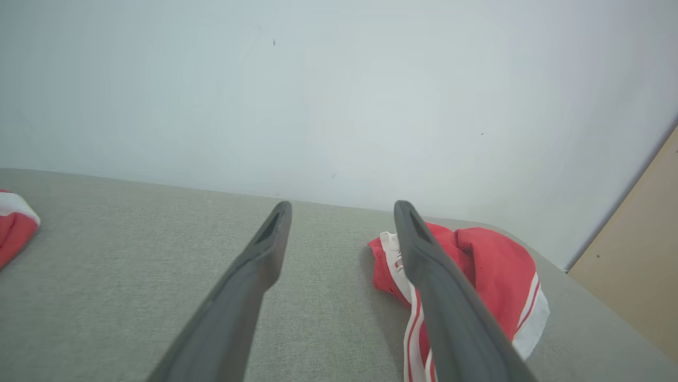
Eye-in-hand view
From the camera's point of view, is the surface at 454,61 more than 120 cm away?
no
